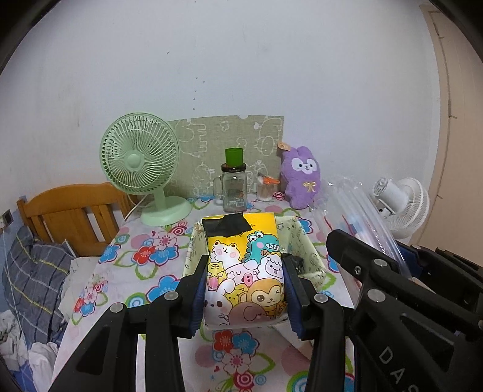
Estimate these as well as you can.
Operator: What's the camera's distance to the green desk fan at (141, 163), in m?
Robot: 0.39 m.
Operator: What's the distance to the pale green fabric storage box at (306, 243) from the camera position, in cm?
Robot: 28 cm.
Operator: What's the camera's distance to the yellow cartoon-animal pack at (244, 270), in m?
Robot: 0.10 m.
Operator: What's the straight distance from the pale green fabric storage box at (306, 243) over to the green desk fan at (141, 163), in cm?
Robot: 39 cm.
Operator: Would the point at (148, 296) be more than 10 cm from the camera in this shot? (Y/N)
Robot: Y.
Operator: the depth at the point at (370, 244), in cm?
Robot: 9 cm.
